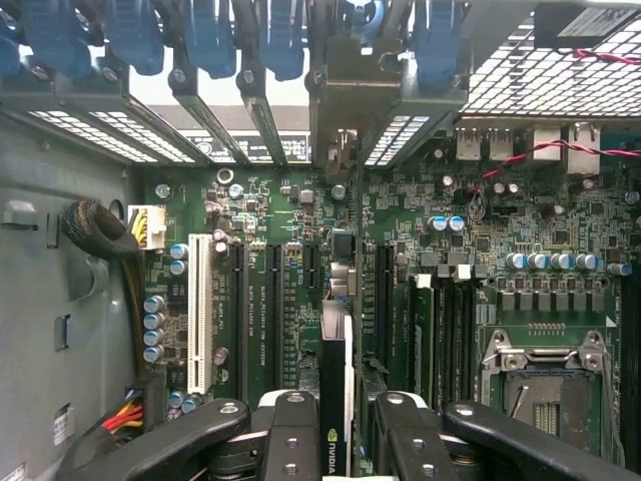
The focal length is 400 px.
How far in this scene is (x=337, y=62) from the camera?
0.366ft

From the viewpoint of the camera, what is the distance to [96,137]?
0.162 meters

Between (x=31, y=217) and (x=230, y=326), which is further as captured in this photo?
(x=230, y=326)

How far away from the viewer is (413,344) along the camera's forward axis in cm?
22.3

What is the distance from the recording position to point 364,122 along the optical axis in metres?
0.139

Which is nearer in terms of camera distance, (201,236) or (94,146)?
(94,146)

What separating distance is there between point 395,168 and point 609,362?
6.58 inches

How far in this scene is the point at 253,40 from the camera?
0.108 metres

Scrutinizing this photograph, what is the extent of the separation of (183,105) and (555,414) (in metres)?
0.249

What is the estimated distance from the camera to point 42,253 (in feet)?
0.499

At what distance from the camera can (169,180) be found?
22.4cm

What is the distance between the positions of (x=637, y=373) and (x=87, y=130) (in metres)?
0.307

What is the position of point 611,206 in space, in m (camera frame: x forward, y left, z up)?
(0.227, -0.170, 0.022)

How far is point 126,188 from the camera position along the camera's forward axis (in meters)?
0.216

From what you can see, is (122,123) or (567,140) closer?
(122,123)

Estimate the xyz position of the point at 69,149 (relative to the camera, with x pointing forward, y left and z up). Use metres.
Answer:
(0.167, 0.107, 0.041)

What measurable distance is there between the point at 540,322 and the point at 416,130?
0.148 meters
